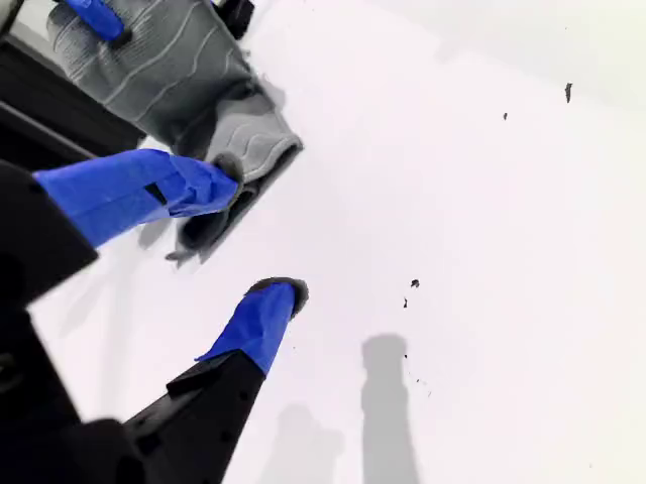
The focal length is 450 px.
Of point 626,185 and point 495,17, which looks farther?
point 495,17

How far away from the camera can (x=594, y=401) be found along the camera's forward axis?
120 mm

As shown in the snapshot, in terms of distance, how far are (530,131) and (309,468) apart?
0.475 feet

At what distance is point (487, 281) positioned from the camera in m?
0.15

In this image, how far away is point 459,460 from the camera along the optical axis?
13.3 centimetres

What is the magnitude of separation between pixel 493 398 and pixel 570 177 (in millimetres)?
73

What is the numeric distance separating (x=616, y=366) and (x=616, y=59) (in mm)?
99

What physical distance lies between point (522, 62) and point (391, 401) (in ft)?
0.45

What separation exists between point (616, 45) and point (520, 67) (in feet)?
0.11

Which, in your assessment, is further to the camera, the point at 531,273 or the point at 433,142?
the point at 433,142

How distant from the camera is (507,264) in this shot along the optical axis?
0.15 m

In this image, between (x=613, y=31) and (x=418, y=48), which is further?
(x=418, y=48)

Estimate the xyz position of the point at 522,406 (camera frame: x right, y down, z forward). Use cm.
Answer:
(5.5, 4.7, 13.0)

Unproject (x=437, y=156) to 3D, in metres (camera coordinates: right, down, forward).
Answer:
(0.047, -0.036, 0.192)

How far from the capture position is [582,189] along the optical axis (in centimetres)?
14.0

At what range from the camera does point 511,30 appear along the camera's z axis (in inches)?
7.47

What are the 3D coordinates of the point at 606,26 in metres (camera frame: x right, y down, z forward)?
(0.097, -0.074, 0.157)

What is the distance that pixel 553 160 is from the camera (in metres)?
0.15

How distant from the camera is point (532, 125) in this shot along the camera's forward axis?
16.3cm

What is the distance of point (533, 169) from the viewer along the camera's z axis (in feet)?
0.51

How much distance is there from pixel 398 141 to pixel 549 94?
6.8 centimetres
